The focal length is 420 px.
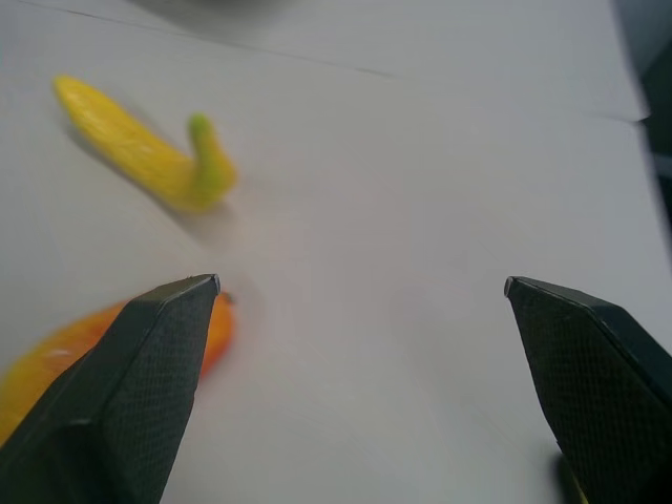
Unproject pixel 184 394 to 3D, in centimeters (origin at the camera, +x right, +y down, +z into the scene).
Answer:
(-2.8, 2.8, 8.0)

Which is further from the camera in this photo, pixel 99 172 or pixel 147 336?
pixel 99 172

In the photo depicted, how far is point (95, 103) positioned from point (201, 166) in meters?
0.109

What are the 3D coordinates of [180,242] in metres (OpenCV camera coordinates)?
(-0.091, -0.006, 0.251)

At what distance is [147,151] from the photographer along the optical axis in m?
0.254

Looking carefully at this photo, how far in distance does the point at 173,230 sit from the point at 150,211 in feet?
0.072

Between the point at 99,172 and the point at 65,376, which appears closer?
the point at 65,376

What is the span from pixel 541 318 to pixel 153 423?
77 mm

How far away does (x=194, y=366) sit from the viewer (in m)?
0.087

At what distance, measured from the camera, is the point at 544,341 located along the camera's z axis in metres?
0.085

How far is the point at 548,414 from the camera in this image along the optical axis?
8.3 centimetres

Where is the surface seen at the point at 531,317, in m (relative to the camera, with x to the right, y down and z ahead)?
(0.044, 0.015, 0.091)

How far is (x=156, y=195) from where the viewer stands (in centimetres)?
26.6

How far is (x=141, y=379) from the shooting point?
0.206 feet

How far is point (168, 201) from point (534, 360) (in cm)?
22.3

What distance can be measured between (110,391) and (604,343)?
7.5 centimetres

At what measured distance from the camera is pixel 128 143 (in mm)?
255

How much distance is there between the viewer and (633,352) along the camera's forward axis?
0.205 feet

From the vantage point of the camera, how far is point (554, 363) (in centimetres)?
8.1

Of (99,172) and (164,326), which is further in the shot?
(99,172)

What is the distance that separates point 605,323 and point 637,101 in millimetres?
437
